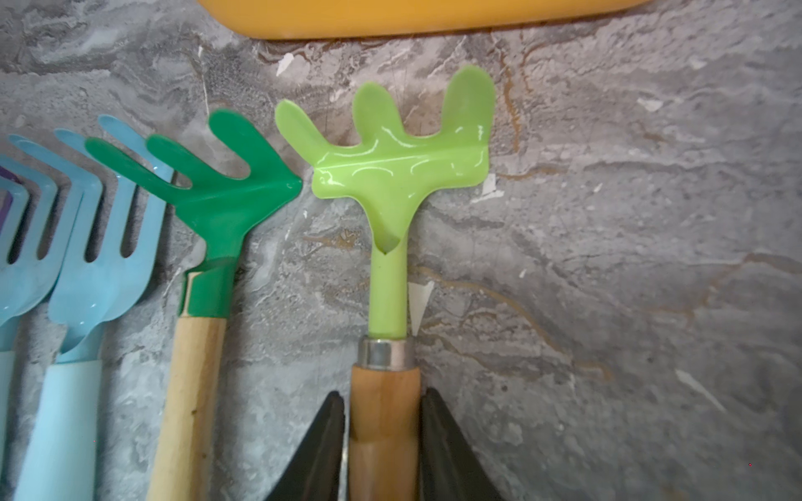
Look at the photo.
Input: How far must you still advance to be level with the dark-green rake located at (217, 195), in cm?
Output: 6.6 centimetres
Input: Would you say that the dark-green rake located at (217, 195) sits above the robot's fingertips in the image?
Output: yes
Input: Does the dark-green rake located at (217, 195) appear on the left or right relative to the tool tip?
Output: left
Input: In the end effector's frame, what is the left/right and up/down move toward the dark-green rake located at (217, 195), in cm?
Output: left: 8.0 centimetres / up: 4.9 centimetres
